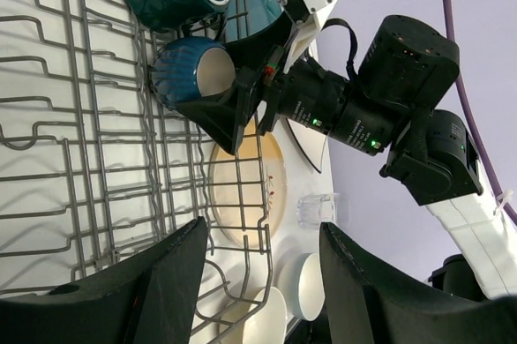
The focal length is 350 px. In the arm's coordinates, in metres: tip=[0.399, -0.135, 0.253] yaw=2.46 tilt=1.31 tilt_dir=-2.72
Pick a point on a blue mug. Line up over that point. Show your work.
Blue mug: pixel (193, 69)
Spot straight below the gripper: (6, 231)
Error right in the picture ≈ 0.106 m
Error up in the picture ≈ 0.163 m
Picture right, in the arm's axes = (cos(yaw), sin(yaw)) = (cos(2.46), sin(2.46)) = (-0.777, 0.630)
Picture up, in the arm's axes = (-sin(yaw), cos(yaw)) = (-0.630, -0.777)
Move = error right * picture right + error up * picture up = 0.106 * (-0.777, 0.630) + 0.163 * (-0.630, -0.777) = (-0.185, -0.060) m
New position = tip + move = (0.399, -0.135) + (-0.185, -0.060) = (0.214, -0.195) m
Length of the move = sqrt((-0.185)^2 + (-0.060)^2) = 0.194 m
Lined up to begin with (within 0.02 m)? 0.194 >= 0.02, so no
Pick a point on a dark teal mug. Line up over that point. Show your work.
Dark teal mug: pixel (168, 1)
Spot straight below the gripper: (6, 231)
Error right in the picture ≈ 0.089 m
Error up in the picture ≈ 0.238 m
Picture right, in the arm's axes = (cos(yaw), sin(yaw)) = (cos(2.46), sin(2.46)) = (-0.777, 0.630)
Picture up, in the arm's axes = (-sin(yaw), cos(yaw)) = (-0.630, -0.777)
Move = error right * picture right + error up * picture up = 0.089 * (-0.777, 0.630) + 0.238 * (-0.630, -0.777) = (-0.219, -0.129) m
New position = tip + move = (0.399, -0.135) + (-0.219, -0.129) = (0.180, -0.264) m
Length of the move = sqrt((-0.219)^2 + (-0.129)^2) = 0.254 m
Lined up to begin with (within 0.02 m)? 0.254 >= 0.02, so no
